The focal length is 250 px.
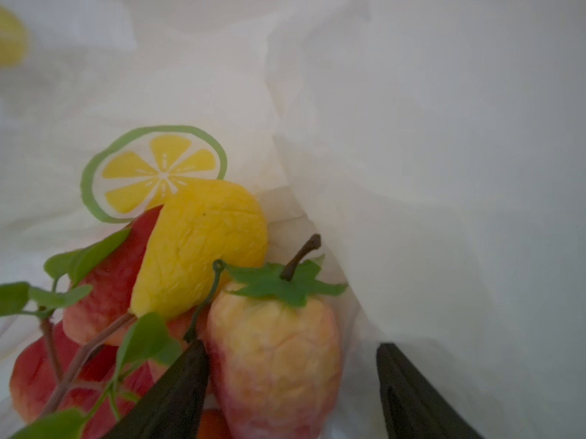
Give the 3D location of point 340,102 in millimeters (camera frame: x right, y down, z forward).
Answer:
(28, -65, 144)

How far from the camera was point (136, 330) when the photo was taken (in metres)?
0.079

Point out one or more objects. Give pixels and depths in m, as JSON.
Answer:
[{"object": "lemon", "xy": [199, 247], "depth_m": 0.094}, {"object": "strawberry", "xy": [272, 364], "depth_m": 0.078}, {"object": "plastic bag", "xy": [446, 152], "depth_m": 0.114}]

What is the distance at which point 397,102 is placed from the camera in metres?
0.131

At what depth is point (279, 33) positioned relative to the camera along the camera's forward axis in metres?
0.179

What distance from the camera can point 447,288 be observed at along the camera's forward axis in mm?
100

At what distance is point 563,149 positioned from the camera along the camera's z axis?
0.098m

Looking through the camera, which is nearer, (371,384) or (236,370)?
(236,370)

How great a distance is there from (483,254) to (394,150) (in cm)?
5.8

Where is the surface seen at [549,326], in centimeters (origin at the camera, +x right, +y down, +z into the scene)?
(8.8, 3.4, 8.6)

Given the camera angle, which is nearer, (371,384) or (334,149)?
(371,384)

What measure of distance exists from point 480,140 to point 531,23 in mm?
62

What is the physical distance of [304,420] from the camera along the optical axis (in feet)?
0.258

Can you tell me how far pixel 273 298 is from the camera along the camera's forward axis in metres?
0.085

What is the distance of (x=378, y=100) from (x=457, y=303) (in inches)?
3.98

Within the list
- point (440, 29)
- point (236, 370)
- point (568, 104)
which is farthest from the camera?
point (440, 29)

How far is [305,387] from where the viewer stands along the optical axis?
0.258 ft

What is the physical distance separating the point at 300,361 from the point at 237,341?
21 mm
